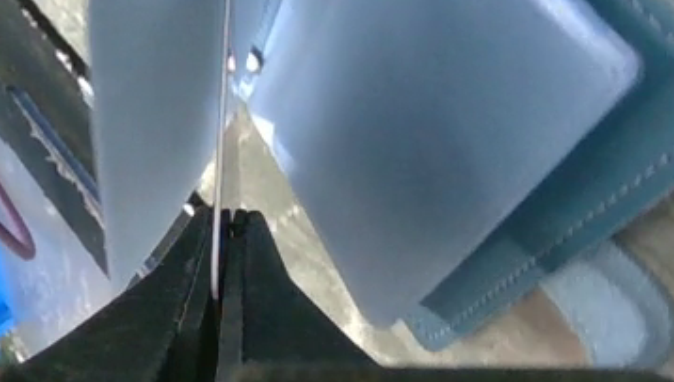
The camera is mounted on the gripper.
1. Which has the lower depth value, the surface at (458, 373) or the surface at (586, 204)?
The surface at (458, 373).
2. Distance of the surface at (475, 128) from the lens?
Around 13.6cm.
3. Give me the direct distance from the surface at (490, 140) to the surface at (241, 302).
Around 5.6cm.
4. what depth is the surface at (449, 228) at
Around 15.4cm.
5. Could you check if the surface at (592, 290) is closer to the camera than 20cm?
Yep.
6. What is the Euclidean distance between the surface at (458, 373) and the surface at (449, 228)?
Around 12.1cm.
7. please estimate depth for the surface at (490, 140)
Around 13.4cm.
